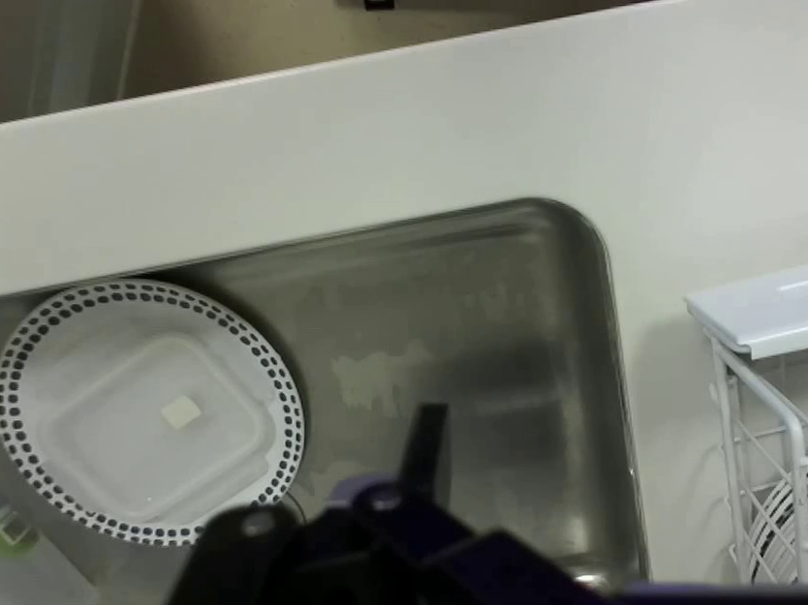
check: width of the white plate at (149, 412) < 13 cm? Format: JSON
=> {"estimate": false}
